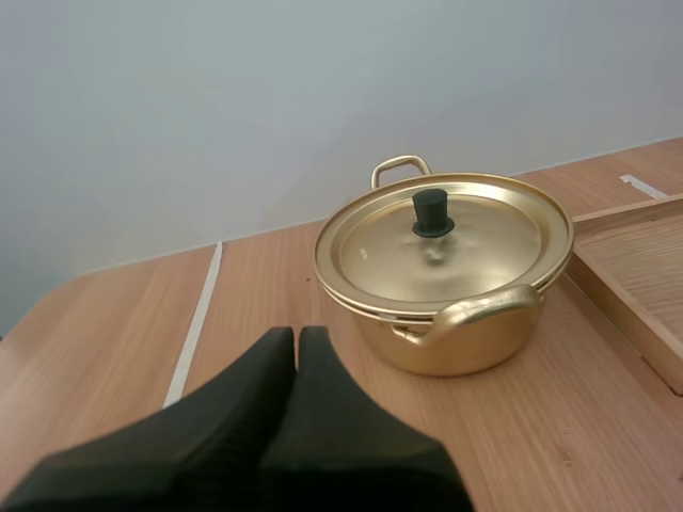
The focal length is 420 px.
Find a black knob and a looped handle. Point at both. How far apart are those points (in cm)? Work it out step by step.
Black knob: pixel (430, 202), depth ≈ 26.3 cm
Looped handle: pixel (409, 159), depth ≈ 36.1 cm
Gap across the image ≈ 4.9 cm
Depth gap = 36.1 − 26.3 = 9.8 cm
Distance = √(gap across the image² + depth gap²) = √(4.9² + 9.8²) = 11.0 cm
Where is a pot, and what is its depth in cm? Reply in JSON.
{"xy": [442, 264], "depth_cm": 25.1}
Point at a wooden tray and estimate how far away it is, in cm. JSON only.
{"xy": [626, 260], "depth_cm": 31.5}
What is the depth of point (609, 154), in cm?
48.3
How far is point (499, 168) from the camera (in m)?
0.48
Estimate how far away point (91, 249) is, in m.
0.49
